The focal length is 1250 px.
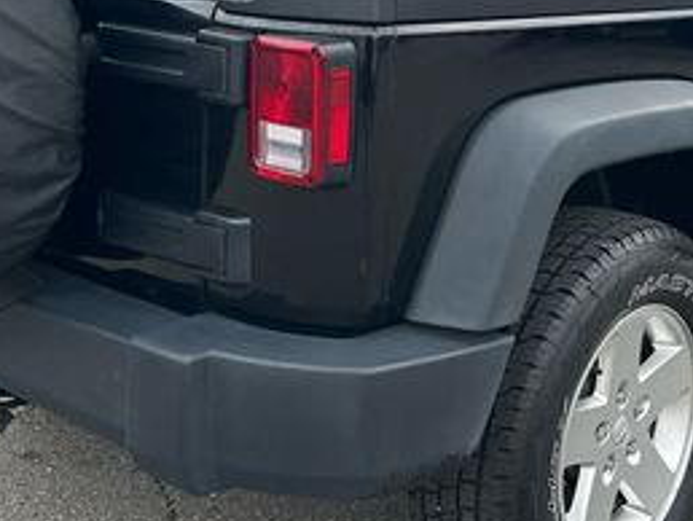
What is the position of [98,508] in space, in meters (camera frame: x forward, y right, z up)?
(3.11, -0.58, -0.58)

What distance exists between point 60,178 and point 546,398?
3.08ft

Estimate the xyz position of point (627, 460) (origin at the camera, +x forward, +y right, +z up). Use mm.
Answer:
(2608, 580, -409)

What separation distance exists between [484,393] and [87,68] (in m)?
0.92

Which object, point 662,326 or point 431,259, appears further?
point 662,326

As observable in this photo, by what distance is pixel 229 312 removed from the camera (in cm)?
224

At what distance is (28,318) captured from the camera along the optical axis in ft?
7.85

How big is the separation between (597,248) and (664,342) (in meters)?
0.36

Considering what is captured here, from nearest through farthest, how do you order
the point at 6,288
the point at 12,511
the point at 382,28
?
the point at 382,28, the point at 6,288, the point at 12,511

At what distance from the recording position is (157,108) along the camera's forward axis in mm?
2240

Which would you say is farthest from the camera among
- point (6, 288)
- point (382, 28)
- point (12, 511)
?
point (12, 511)

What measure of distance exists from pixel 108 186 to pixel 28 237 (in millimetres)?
226

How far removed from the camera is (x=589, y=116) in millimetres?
2282

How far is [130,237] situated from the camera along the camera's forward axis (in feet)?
7.70

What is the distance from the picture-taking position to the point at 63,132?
214cm

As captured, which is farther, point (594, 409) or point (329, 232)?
point (594, 409)

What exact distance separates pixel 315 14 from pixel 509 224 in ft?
1.60

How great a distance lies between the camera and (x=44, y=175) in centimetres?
213

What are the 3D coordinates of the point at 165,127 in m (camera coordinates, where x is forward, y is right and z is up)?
(2.23, -0.32, 0.24)

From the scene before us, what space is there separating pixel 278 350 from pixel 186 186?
1.12 feet

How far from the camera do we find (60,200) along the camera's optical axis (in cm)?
219

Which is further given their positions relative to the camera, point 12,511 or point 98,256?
point 12,511

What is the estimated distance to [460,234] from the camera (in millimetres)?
2154
